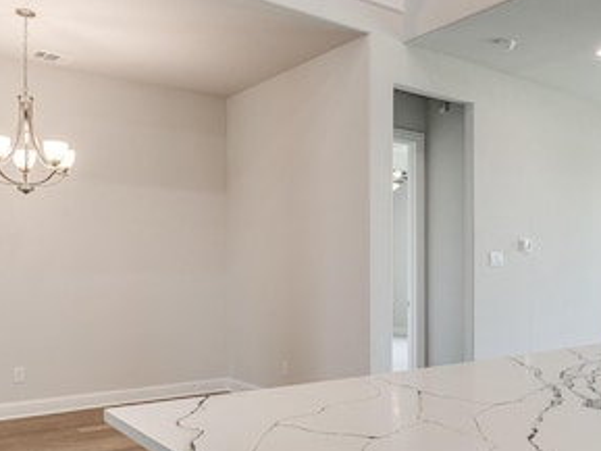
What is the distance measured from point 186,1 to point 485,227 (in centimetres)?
260

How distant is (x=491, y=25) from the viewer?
13.9ft

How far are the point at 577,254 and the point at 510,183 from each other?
111 centimetres

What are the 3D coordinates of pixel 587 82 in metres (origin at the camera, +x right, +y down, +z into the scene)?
(2.47, -1.25, 5.29)

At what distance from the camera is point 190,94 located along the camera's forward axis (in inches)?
248

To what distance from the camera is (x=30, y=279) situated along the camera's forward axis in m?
5.56

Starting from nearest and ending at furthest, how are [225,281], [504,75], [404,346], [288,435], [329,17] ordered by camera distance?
[288,435]
[329,17]
[504,75]
[225,281]
[404,346]

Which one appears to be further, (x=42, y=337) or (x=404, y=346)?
(x=404, y=346)

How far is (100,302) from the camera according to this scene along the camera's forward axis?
5787 millimetres

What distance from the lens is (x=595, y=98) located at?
227 inches

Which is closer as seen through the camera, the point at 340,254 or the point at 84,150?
the point at 340,254

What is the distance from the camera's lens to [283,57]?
5148 mm

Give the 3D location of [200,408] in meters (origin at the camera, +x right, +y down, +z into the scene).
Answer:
(-0.21, 0.41, 1.47)

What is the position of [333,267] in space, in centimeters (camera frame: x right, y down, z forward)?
(26, 31, 476)

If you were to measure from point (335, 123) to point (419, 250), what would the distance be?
55.6 inches

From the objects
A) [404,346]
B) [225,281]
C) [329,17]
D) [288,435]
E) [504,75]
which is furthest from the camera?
[404,346]

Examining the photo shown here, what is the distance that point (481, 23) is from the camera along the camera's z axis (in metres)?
4.20

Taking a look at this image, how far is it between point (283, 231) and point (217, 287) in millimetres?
1188

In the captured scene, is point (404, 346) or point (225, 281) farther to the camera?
point (404, 346)

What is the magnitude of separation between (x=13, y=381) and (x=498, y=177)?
13.5 ft

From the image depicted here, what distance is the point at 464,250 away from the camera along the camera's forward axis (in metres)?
4.97

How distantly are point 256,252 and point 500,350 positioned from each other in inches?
90.5

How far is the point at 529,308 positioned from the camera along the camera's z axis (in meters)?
5.15
